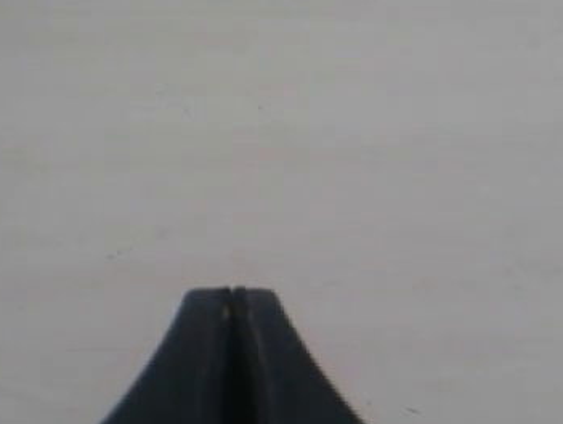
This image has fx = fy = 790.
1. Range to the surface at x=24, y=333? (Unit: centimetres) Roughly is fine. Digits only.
34
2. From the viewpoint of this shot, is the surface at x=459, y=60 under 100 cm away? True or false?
true
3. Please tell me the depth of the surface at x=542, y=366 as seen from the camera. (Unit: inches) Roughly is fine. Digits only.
14
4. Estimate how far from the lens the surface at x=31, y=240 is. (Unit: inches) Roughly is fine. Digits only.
15
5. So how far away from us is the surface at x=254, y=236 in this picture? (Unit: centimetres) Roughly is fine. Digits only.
39
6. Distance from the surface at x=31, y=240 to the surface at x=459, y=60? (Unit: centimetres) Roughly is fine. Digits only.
32
